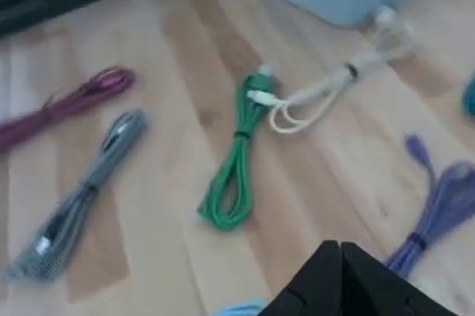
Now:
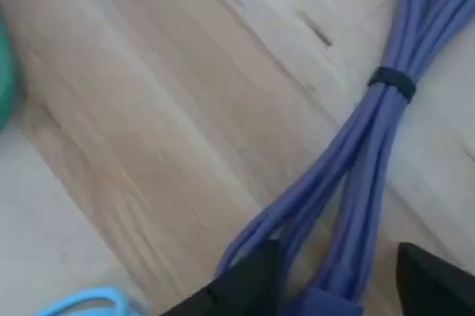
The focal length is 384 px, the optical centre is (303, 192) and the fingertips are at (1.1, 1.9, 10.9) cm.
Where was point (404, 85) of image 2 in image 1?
[422, 243]
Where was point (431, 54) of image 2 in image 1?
[439, 232]
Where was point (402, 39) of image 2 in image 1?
[426, 221]
